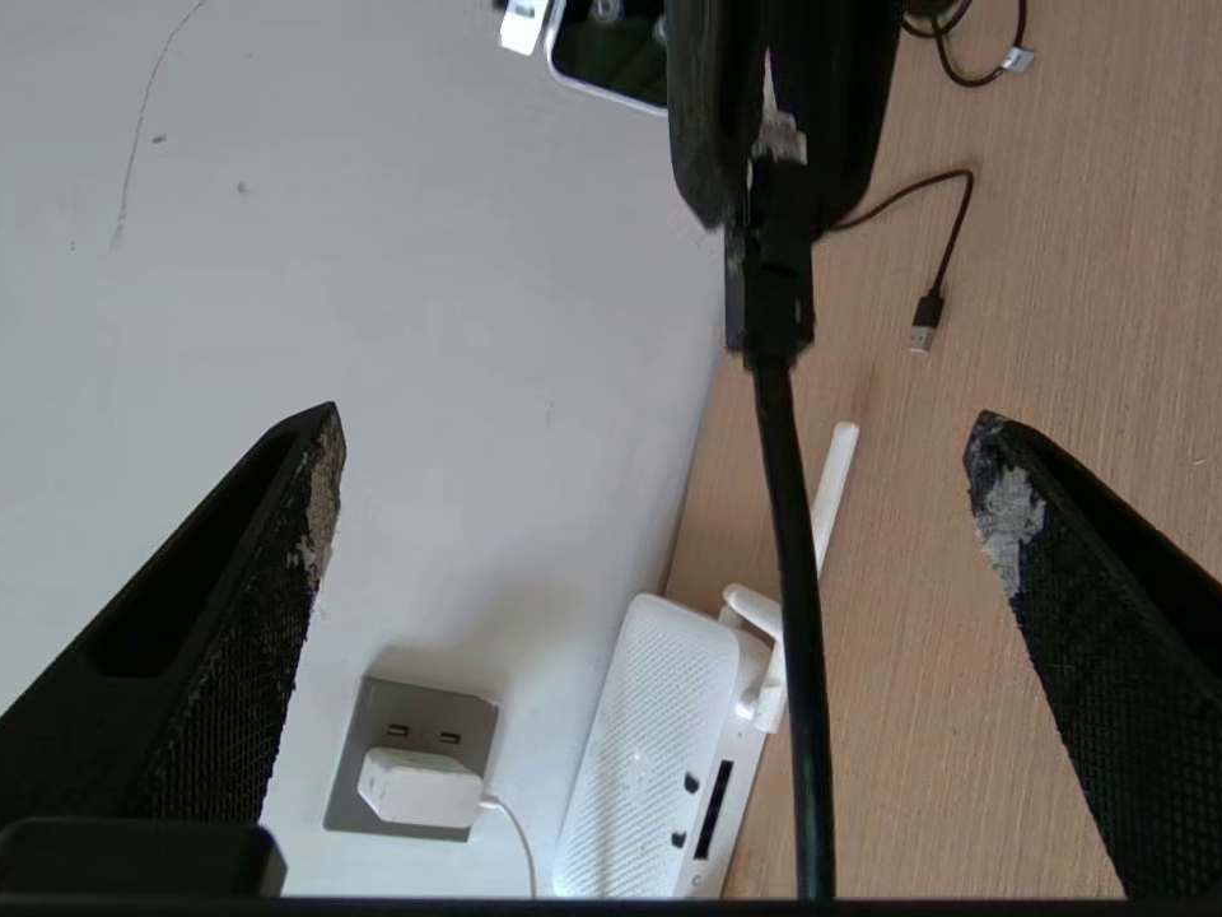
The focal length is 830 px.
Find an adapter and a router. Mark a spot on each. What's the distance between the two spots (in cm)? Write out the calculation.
Adapter: at (418, 786), depth ≈ 46.1 cm
Router: at (661, 753), depth ≈ 48.3 cm
Offset in the image plane ≈ 13.8 cm
Depth offset = 48.3 − 46.1 = 2.2 cm
Straight-line distance = √(offset in the image plane² + depth offset²) = √(13.8² + 2.2²) = 14.0 cm
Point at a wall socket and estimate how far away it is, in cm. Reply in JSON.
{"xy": [406, 726], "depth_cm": 49.5}
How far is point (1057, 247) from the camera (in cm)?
39.1
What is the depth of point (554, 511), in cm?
55.5
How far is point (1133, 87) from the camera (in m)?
0.380
